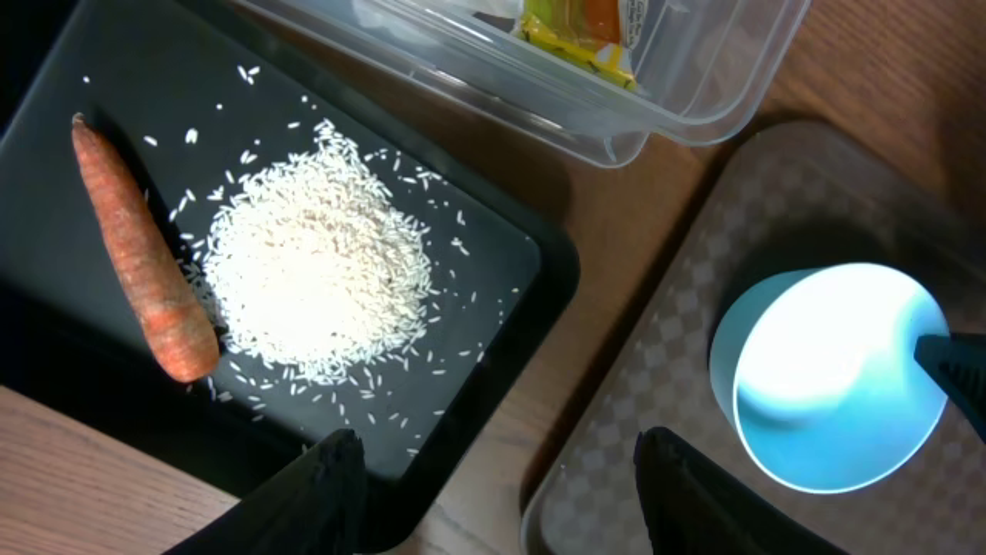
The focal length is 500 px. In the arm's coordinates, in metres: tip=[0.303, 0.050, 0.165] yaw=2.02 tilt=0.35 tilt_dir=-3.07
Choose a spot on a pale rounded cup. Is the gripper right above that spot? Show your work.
Pale rounded cup: pixel (829, 400)
Going straight down, the gripper lands at: (452, 297)
Gap right in the picture ≈ 0.220 m
Gap up in the picture ≈ -0.063 m
Picture right, in the arm's axes = (cos(yaw), sin(yaw)) = (cos(2.02), sin(2.02)) = (-0.434, 0.901)
Picture up, in the arm's axes = (-sin(yaw), cos(yaw)) = (-0.901, -0.434)
Move = gap right × picture right + gap up × picture up = 0.220 × (-0.434, 0.901) + (-0.063) × (-0.901, -0.434) = (-0.039, 0.226) m
New position = tip + move = (0.303, 0.050) + (-0.039, 0.226) = (0.264, 0.276) m
Length of the move = √((-0.039)² + 0.226²) = 0.229 m
Lined up (within 0.02 m)? 0.229 ≥ 0.02, so no
